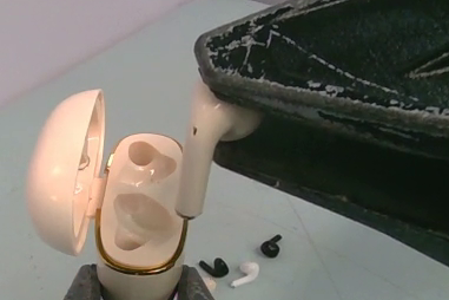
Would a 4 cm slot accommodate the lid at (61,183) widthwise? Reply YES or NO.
YES

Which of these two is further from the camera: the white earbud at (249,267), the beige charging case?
Of the white earbud at (249,267) and the beige charging case, the one farther from the camera is the white earbud.

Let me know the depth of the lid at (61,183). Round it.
The z-distance from the camera to the lid at (61,183) is 11 cm.

